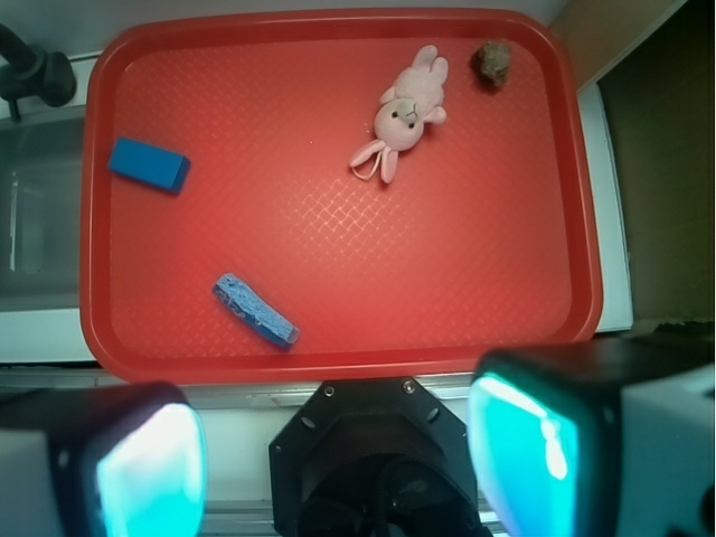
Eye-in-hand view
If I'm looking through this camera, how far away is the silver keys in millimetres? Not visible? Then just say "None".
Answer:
None
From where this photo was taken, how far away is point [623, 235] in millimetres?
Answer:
That's 303 mm.
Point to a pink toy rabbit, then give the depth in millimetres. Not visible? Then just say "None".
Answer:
[404, 114], 266 mm
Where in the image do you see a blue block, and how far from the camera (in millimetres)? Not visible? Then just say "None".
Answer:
[149, 163], 280 mm
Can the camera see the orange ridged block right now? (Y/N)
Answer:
N
